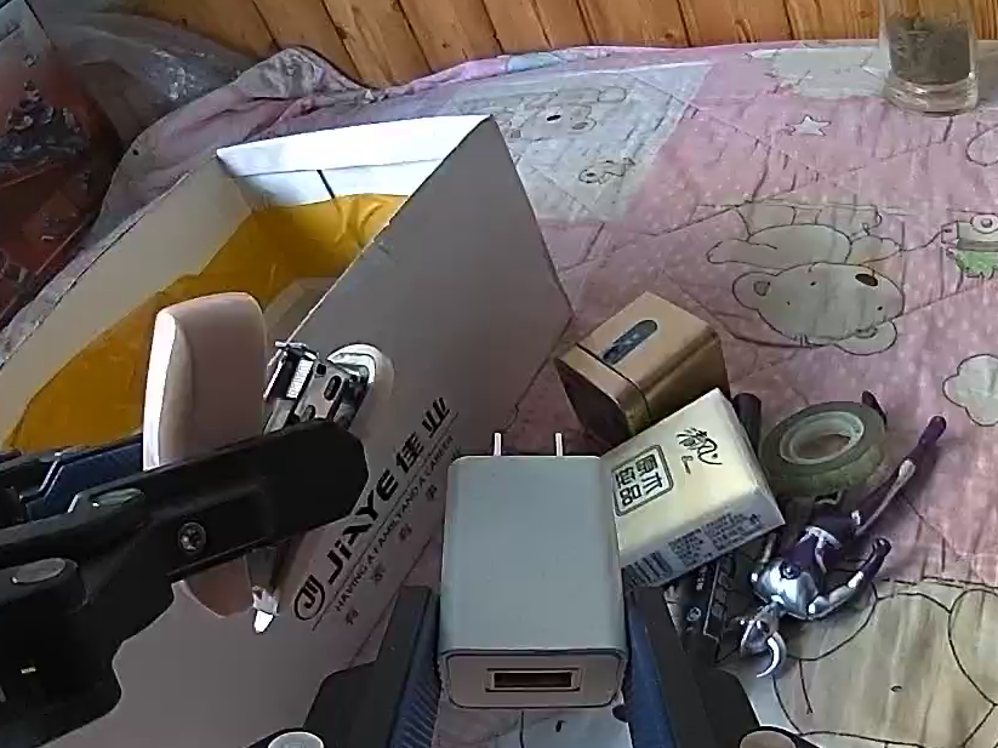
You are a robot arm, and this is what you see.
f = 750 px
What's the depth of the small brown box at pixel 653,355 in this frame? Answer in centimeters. 28.2
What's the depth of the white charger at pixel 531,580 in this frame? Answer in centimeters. 11.8
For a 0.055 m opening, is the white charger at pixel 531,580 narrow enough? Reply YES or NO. YES
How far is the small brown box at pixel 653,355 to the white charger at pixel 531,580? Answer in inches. 7.0
